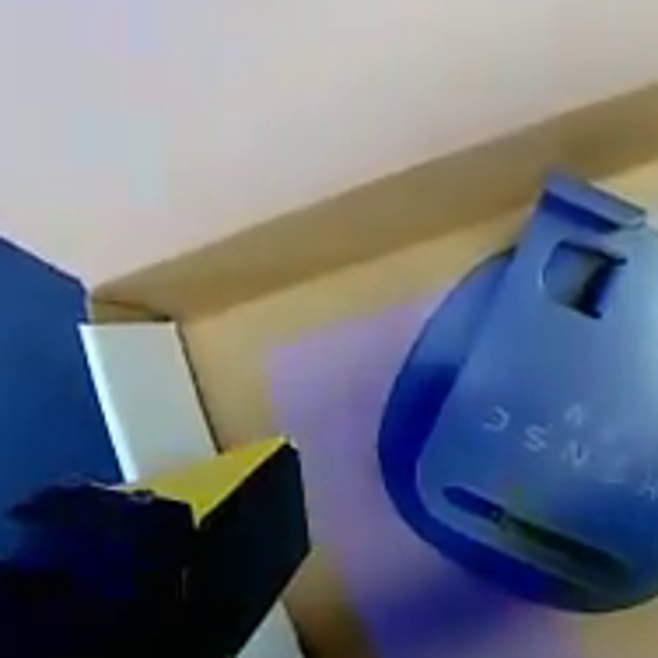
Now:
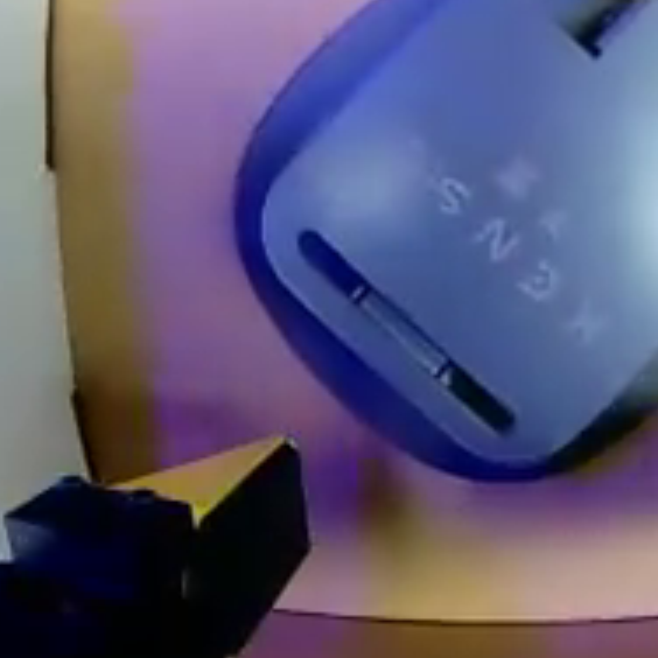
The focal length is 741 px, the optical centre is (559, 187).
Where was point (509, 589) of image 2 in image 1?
out of view
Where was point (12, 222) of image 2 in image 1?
hidden
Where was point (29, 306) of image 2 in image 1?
hidden
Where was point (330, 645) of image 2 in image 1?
out of view
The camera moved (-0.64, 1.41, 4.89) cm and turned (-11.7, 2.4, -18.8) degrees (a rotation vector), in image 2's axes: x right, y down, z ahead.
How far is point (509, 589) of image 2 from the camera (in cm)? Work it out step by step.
In image 1: out of view, so can't triangulate
Estimated depth ≈ 12.2 cm
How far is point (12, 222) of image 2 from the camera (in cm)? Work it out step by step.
In image 1: hidden, so can't triangulate
Estimated depth ≈ 10.6 cm
